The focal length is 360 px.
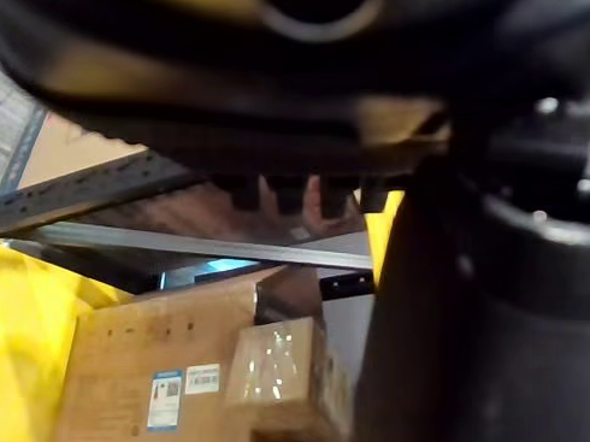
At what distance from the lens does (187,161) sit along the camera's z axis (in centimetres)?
7.5

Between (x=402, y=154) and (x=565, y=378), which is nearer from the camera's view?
(x=565, y=378)

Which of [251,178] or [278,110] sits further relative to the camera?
[251,178]

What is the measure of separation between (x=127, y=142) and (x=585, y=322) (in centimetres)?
7.1

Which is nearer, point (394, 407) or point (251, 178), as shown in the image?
point (394, 407)

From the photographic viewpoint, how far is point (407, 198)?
2.66 inches

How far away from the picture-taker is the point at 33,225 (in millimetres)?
472

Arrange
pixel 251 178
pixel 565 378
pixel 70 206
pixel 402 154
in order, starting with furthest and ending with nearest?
1. pixel 70 206
2. pixel 251 178
3. pixel 402 154
4. pixel 565 378

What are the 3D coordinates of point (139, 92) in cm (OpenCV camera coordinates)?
(-2.1, -1.7, 5.1)

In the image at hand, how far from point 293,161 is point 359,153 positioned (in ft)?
0.043

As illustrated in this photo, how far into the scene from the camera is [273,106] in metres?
0.051

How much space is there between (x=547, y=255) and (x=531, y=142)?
17 mm

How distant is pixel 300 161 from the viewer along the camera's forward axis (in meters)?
0.069

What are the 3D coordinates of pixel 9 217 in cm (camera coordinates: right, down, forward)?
(-36.2, -0.3, 47.9)

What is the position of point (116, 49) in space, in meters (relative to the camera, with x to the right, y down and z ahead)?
(-0.021, -0.020, 0.046)

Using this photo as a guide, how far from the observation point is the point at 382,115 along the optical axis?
0.051m

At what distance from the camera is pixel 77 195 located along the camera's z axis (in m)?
0.442

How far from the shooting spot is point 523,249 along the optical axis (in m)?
0.037

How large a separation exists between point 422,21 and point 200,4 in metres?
0.024

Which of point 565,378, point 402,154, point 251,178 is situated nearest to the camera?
point 565,378

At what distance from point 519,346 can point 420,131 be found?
33 millimetres

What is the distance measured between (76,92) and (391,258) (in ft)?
0.192

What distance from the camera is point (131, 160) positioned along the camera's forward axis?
0.422m
